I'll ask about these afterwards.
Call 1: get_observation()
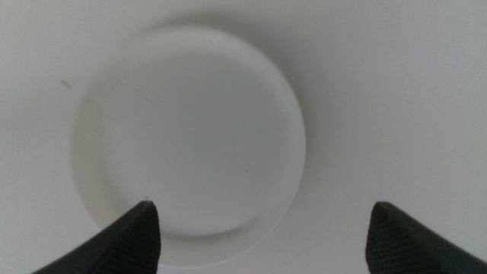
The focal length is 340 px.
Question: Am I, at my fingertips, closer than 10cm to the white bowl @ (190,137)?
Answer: no

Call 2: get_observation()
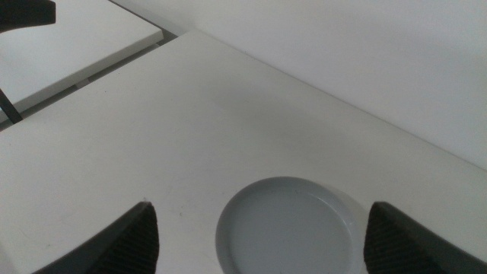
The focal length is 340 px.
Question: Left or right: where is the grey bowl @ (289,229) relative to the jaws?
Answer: right

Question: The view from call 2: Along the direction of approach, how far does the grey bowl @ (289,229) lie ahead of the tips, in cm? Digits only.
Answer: 30.7

